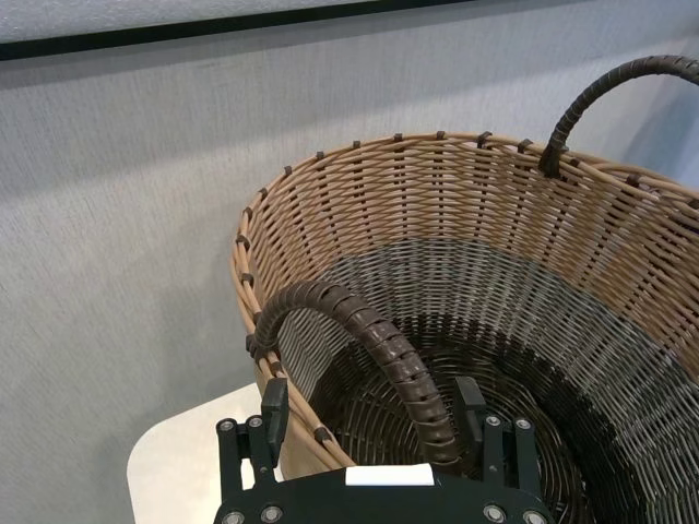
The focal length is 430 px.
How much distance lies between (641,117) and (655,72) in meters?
0.857

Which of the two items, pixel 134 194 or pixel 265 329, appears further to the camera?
pixel 134 194

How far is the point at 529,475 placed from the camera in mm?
121

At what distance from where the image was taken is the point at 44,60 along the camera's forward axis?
32.9cm

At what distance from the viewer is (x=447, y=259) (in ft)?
1.573

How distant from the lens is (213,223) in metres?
0.504

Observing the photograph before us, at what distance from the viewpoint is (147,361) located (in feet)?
1.906

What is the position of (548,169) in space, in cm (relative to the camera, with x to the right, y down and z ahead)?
(17.0, -8.0, 35.5)

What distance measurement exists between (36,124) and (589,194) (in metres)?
0.456

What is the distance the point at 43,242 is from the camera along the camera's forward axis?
0.410 m

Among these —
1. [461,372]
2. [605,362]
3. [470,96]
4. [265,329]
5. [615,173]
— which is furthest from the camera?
[470,96]

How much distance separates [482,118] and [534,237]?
1.036 feet

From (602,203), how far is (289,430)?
0.976ft

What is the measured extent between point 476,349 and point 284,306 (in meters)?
0.403

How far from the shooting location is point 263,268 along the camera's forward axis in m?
0.347

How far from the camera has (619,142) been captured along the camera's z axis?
0.961 metres

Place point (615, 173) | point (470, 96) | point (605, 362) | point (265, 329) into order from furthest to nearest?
point (470, 96)
point (605, 362)
point (615, 173)
point (265, 329)

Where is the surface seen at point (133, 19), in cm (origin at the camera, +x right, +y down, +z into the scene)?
(-16.4, -19.3, 33.1)

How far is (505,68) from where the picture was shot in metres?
0.612

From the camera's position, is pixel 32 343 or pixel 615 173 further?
pixel 32 343

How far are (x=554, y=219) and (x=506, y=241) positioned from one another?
58 mm

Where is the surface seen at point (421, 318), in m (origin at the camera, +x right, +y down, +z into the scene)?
(0.094, 0.064, 0.528)

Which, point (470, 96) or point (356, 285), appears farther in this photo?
point (470, 96)
